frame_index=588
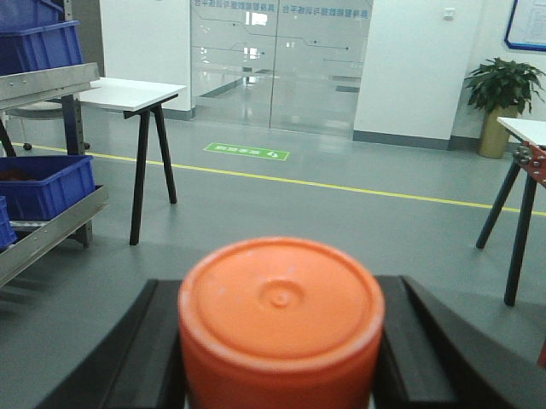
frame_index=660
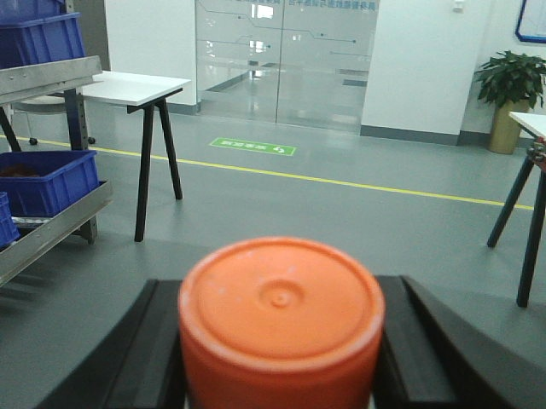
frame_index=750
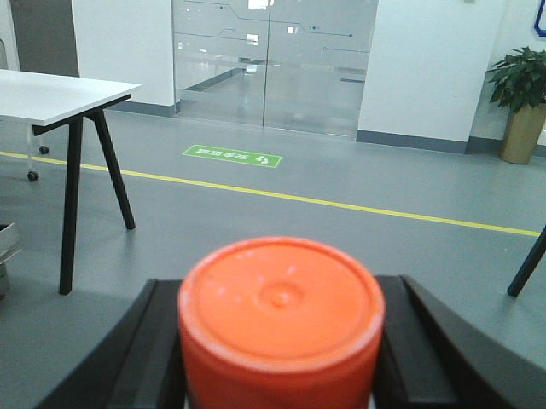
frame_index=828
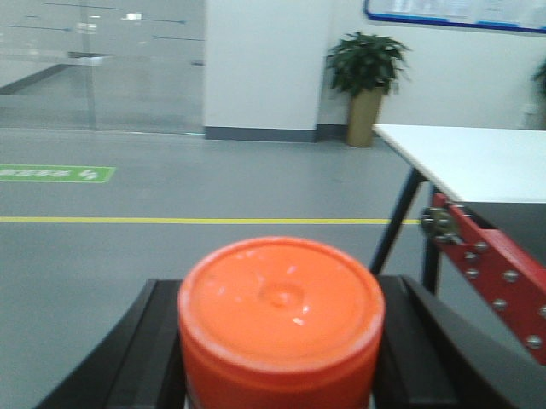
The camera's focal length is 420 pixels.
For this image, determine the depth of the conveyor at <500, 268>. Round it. approximately 0.7 meters
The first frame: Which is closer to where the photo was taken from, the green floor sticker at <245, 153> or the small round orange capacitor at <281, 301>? the small round orange capacitor
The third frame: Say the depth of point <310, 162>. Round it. approximately 3.3 meters
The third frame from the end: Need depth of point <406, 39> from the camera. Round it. approximately 4.1 meters
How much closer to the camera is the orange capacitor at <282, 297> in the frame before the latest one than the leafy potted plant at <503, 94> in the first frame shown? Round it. 3.9 meters
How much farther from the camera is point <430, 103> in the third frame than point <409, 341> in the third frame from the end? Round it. 3.6 meters
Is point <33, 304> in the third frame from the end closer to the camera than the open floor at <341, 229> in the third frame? yes
